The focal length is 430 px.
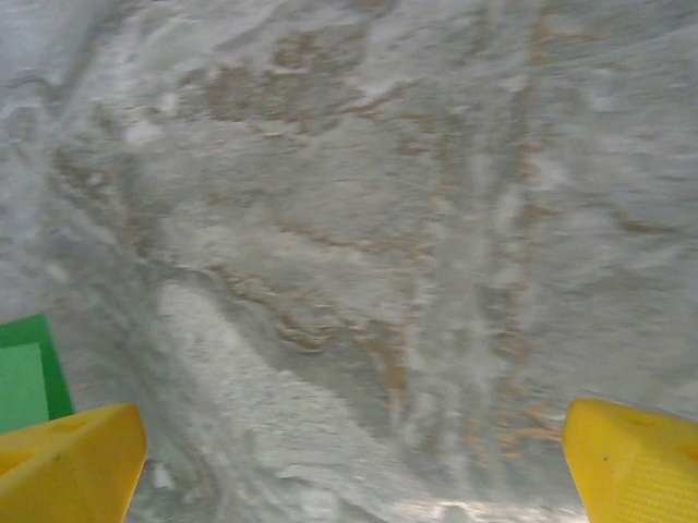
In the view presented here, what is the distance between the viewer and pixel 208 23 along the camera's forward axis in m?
0.214

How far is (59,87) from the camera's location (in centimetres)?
30.3

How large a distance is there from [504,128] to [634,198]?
0.045 meters

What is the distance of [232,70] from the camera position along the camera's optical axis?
0.682 feet

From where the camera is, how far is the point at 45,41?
30.7cm

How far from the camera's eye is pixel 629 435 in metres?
0.073

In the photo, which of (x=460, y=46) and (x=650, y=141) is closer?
(x=650, y=141)

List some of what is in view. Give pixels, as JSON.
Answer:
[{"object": "sheet", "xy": [22, 376]}]

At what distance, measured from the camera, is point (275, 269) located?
205 mm

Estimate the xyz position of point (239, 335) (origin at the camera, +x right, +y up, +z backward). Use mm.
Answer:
(-58, -38, -223)

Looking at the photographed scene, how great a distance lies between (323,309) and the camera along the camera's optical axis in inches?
7.53

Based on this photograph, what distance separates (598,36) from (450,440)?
146 millimetres

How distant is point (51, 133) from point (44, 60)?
0.053 meters

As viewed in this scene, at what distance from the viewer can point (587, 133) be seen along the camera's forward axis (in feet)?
0.424

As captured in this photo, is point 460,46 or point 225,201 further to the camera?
point 225,201

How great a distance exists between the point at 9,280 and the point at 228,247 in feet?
0.985

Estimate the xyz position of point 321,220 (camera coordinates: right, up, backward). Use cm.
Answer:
(-1.3, 1.8, -18.8)

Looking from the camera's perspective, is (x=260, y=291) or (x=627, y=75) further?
(x=260, y=291)
